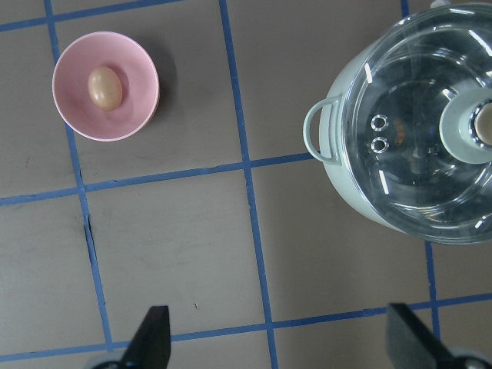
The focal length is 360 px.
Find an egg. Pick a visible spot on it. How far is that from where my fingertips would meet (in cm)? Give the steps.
Where the fingertips would meet: pixel (275, 313), depth: about 16.0 cm
Egg: pixel (103, 84), depth: about 47.3 cm
Ahead = object depth - fingertip depth = 47.3 - 16.0 = 31.3 cm
Right of the fingertips: about -20.6 cm
Down from the fingertips: about -19.1 cm
Straight-line distance = sqrt(ahead^2 + right^2 + down^2) = sqrt(31.3^2 + (-20.6)^2 + (-19.1)^2) = 42.1 cm
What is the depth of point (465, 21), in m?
0.364
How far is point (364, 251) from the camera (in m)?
0.507
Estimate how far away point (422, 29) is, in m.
0.369
